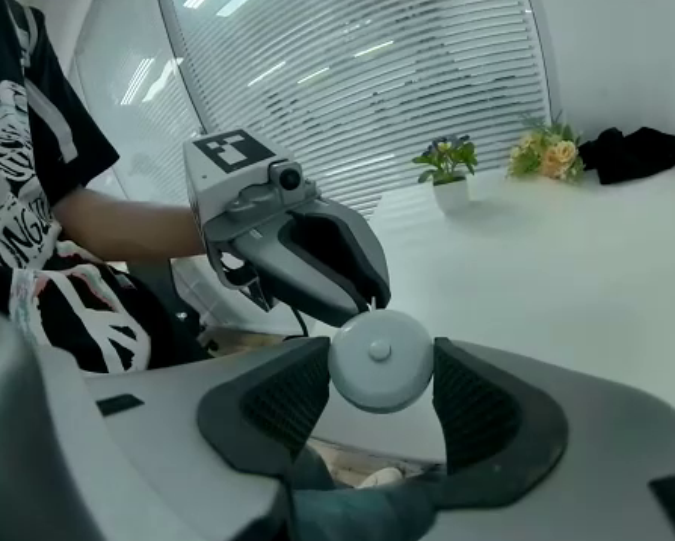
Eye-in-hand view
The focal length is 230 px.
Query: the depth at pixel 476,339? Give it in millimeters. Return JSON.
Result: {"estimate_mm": 209}
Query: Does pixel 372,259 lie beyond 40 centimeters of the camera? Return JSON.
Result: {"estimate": false}
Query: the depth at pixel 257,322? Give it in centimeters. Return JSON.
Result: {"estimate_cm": 163.7}
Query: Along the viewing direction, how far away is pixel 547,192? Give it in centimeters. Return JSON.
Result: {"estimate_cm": 30.4}
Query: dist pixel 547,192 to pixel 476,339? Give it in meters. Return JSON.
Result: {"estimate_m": 0.346}
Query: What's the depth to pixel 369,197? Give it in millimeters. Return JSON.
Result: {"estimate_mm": 692}
